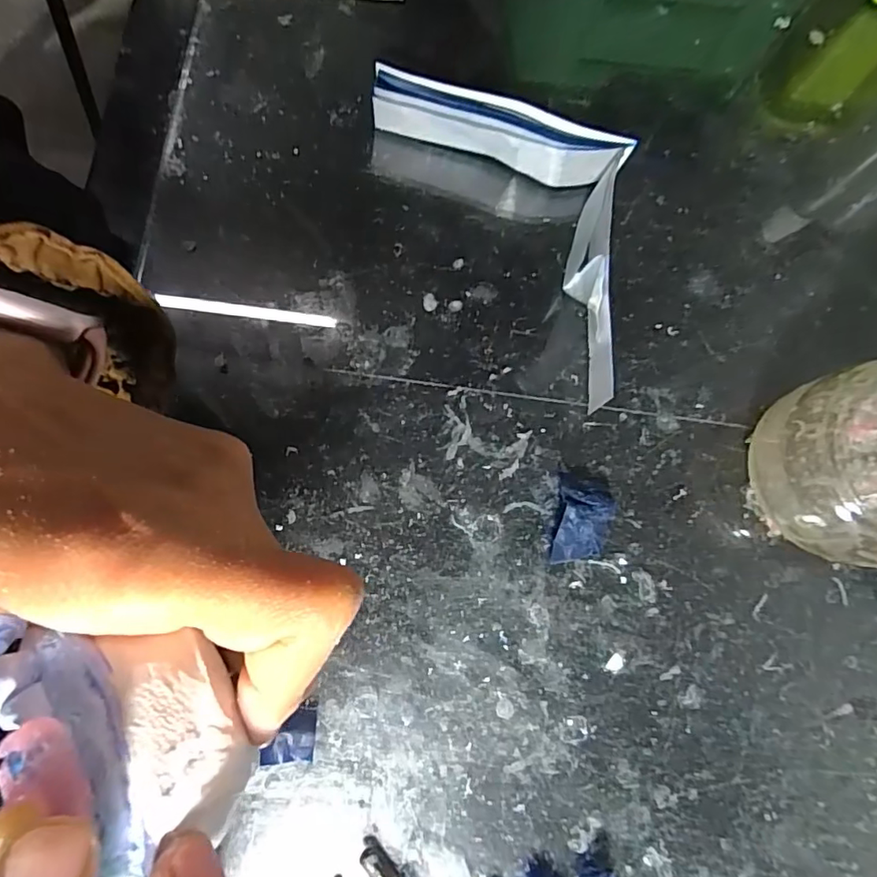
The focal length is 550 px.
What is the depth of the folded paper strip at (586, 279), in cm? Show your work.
Edge pixels: (374, 70), (613, 390)
Real size ≈ 17.7 cm
Apparent size = sqrt((613 - 374)^2 + (390 - 70)^2) = 399 px
Depth = focal length * real size / apparent size = 550 * 17.7 / 399 = 24.4 cm
